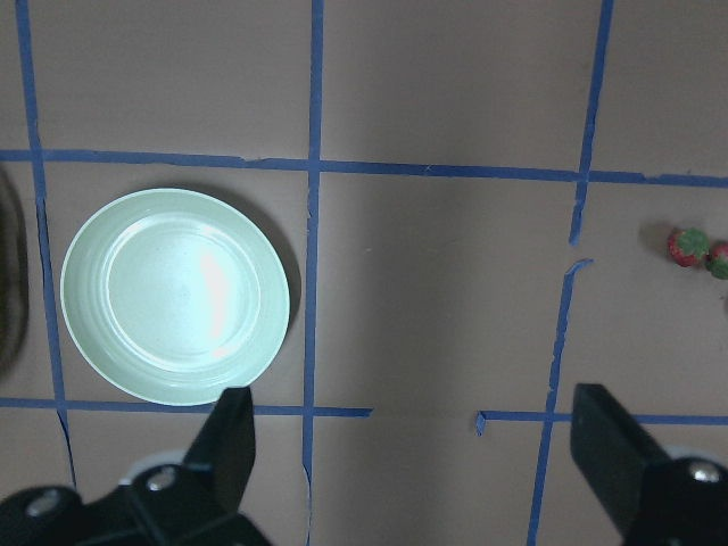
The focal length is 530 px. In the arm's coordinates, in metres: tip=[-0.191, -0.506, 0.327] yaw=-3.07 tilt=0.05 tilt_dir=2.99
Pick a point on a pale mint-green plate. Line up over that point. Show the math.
Pale mint-green plate: pixel (173, 297)
Where the gripper would land: (377, 236)
Gap right in the picture ~ -0.185 m
Gap up in the picture ~ -0.052 m
Picture right, in the arm's axes = (cos(yaw), sin(yaw)) = (cos(-3.07), sin(-3.07)) = (-0.997, -0.072)
Picture up, in the arm's axes = (-sin(yaw), cos(yaw)) = (0.072, -0.997)
Move = gap right * picture right + gap up * picture up = -0.185 * (-0.997, -0.072) + (-0.052) * (0.072, -0.997) = (0.181, 0.065) m
Target = tip + move = (-0.191, -0.506) + (0.181, 0.065) = (-0.010, -0.441) m
Distance to move = sqrt(0.181**2 + 0.065**2) = 0.192 m
Lined up before the move (within 0.02 m)? 0.192 >= 0.02, so no
